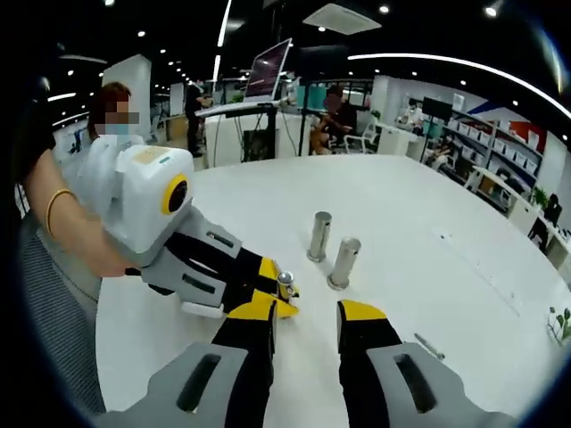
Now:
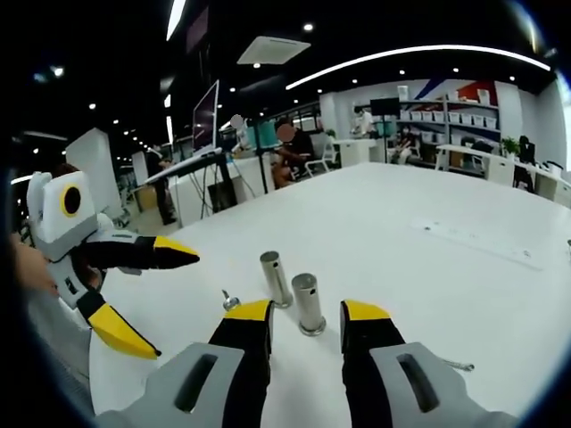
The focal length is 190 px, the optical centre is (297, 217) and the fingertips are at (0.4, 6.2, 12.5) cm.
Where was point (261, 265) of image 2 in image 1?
[314, 222]
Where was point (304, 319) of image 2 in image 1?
[335, 275]
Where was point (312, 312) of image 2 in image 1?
[345, 270]
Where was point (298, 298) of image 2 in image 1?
[341, 255]
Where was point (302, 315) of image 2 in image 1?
[335, 271]
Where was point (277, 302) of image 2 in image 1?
[311, 255]
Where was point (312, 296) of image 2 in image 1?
[353, 256]
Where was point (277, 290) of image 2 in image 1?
[318, 244]
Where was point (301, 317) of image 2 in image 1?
[332, 273]
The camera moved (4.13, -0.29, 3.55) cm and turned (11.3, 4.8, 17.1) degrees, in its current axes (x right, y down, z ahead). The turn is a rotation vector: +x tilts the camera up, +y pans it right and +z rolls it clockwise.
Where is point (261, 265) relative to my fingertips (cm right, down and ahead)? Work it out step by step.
In image 1: (314, 222)
Lens distortion: small
With the camera's turn undone = (314, 222) rotated by (-11.3, -4.8, -17.1) degrees = (305, 257)
Disparity in x = 305 - 261 = 44 px
Pixels from centre = 305 - 297 = 8 px
Depth = (focal length × move right - pixels from centre × move ahead) / disparity = (190 × 4.13 - 8 × 3.55) / 44 = (784.7 - 28.4) / 44 = 756.3 / 44 = 17.2 cm
Right of the camera ≈ -3.4 cm
Down from the camera ≈ 4.5 cm
From the fingertips = (right, down, depth) - fingertips = (-3.4, 4.5, 17.2) - (0.4, 6.2, 12.5) = (-3.8, -1.7, 4.7) cm
Is that point where the fingertips would close? no
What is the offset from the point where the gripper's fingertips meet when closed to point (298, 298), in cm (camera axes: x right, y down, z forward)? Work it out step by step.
In image 1: (341, 255)
Lens distortion: small
With the camera's turn undone = (341, 255) rotated by (-11.3, -4.8, -17.1) degrees = (342, 281)
Disparity in x = 342 - 298 = 44 px
Pixels from centre = 342 - 297 = 45 px
Depth = (focal length × move right - pixels from centre × move ahead) / disparity = (190 × 4.13 - 45 × 3.55) / 44 = (784.7 - 159.75) / 44 = 624.95 / 44 = 14.2 cm
Right of the camera ≈ 0.0 cm
Down from the camera ≈ 6.4 cm
From the fingertips = (right, down, depth) - fingertips = (0.0, 6.4, 14.2) - (0.4, 6.2, 12.5) = (-0.4, 0.2, 1.7) cm
Is that point where the fingertips would close? no
